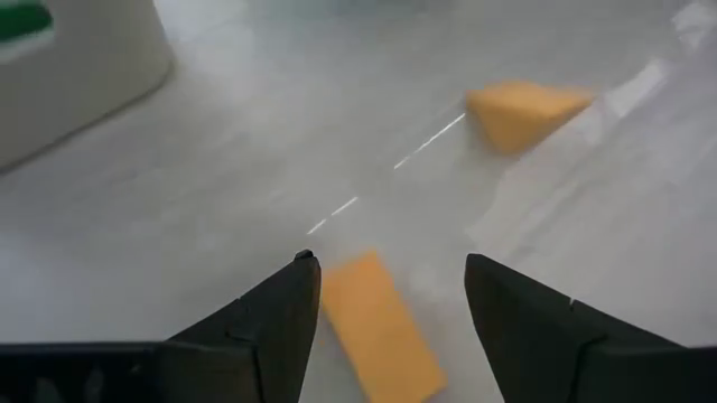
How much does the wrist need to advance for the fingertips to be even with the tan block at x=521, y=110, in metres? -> 0.102 metres
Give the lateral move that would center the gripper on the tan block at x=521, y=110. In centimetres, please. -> right: 7.5 centimetres
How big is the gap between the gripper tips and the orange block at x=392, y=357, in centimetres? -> 5.8 centimetres
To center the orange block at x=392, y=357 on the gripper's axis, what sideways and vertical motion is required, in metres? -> right: 0.002 metres, then down: 0.054 metres
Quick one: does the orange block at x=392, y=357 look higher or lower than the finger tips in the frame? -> lower
